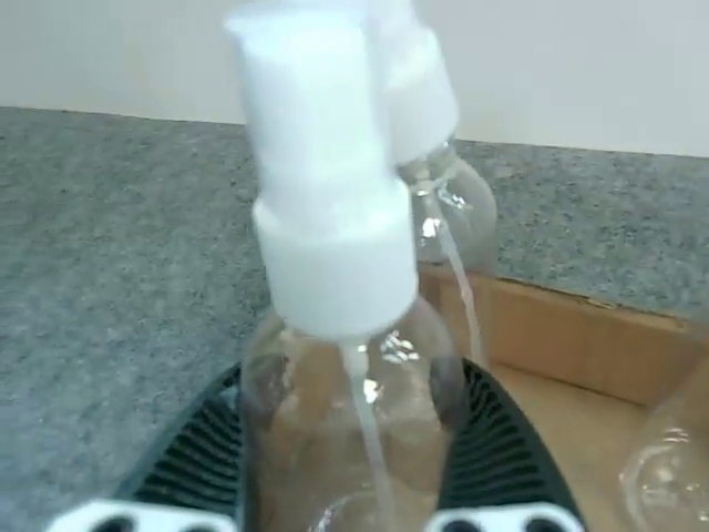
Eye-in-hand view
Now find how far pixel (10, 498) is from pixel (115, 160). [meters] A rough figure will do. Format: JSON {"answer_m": 0.21}
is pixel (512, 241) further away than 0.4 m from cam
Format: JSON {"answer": false}
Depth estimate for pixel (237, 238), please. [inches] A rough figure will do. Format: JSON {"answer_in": 10}
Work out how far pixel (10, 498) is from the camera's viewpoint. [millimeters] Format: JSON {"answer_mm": 171}
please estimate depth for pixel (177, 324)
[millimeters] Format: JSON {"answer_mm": 218}
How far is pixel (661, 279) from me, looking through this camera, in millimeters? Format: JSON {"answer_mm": 204}
